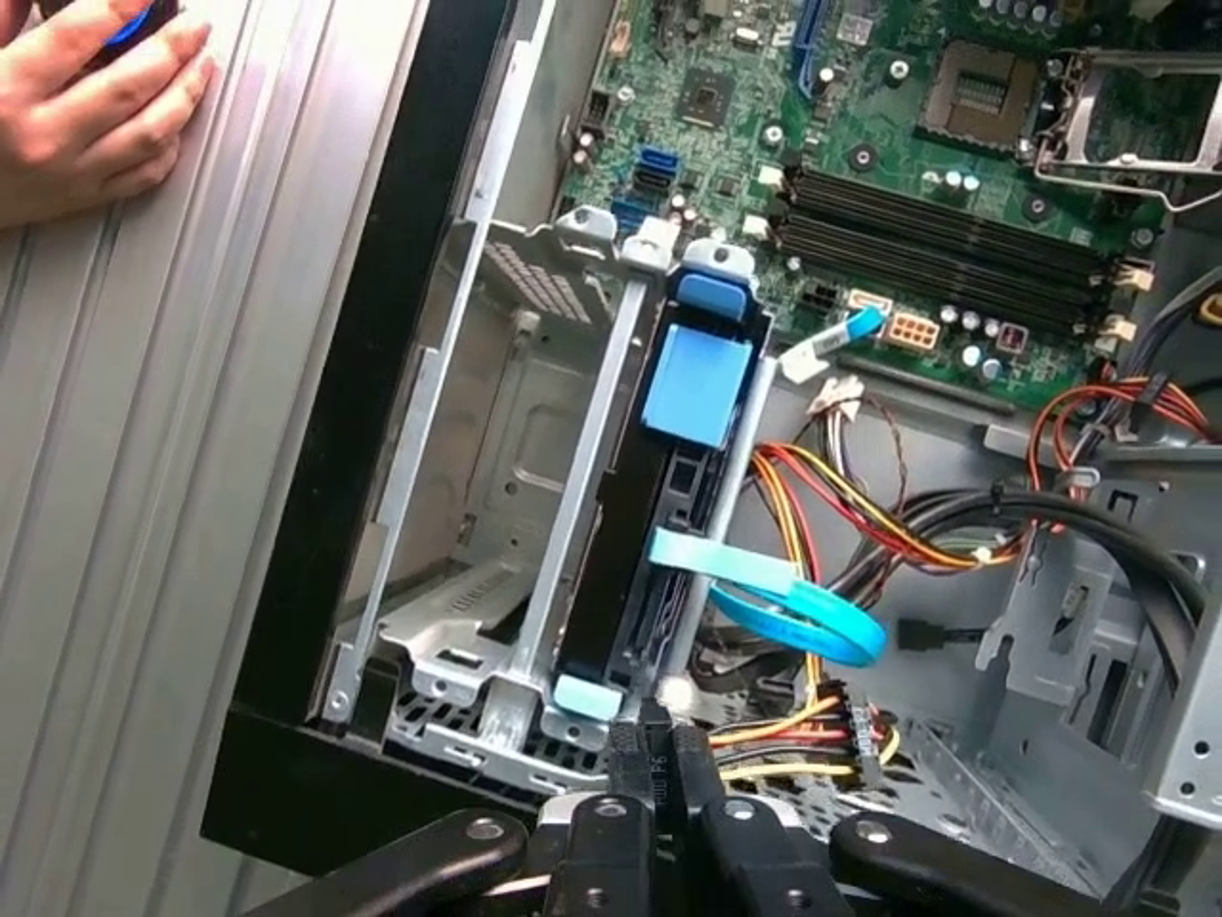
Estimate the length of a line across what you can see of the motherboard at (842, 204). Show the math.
True size ~ 24.4 cm
Edge pixels: (562, 204), (1156, 204)
Size in the image = 1156 - 562 = 594 px
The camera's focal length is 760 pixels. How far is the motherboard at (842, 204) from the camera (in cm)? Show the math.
Depth = focal length * true size / size in the image = 760 * 24.4 / 594 = 31.2 cm
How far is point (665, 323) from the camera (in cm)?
19.0
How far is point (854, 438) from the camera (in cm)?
33.4
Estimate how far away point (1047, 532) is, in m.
0.27
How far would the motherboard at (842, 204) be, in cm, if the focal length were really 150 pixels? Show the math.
Depth = focal length * true size / size in the image = 150 * 24.4 / 594 = 6.2 cm
